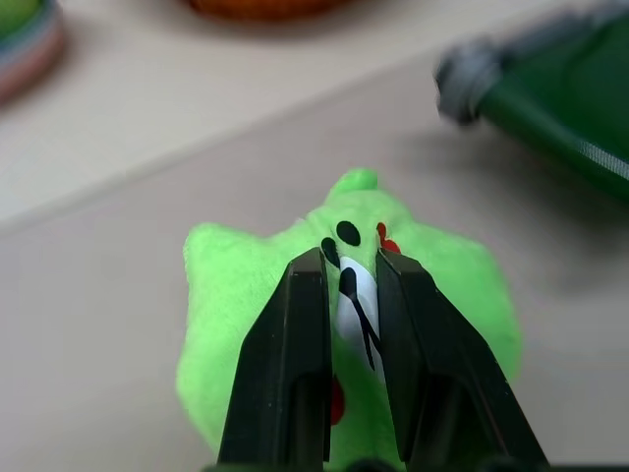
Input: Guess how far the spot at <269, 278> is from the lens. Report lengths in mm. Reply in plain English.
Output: From the viewpoint of this photo, the spot at <269, 278> is 112 mm away.
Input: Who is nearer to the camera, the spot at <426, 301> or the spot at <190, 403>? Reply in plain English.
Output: Of the spot at <426, 301> and the spot at <190, 403>, the lower depth value goes to the spot at <426, 301>.
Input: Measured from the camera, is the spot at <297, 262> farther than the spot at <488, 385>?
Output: Yes
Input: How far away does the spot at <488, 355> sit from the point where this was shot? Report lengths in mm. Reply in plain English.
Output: The z-distance from the camera to the spot at <488, 355> is 66 mm.
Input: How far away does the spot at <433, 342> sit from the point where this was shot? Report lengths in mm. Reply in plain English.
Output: The spot at <433, 342> is at a depth of 66 mm.
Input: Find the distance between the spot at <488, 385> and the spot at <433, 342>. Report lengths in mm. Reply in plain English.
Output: As the crow flies, the spot at <488, 385> to the spot at <433, 342> is 11 mm.
